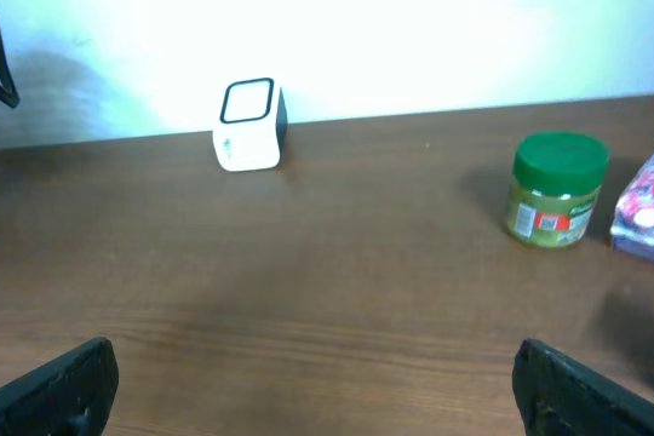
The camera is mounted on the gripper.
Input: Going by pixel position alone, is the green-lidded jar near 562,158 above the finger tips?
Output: Yes.
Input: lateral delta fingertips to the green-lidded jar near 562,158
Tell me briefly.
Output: Probably 0.200 m right.
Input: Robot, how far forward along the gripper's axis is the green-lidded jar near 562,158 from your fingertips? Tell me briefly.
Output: 0.233 m ahead.
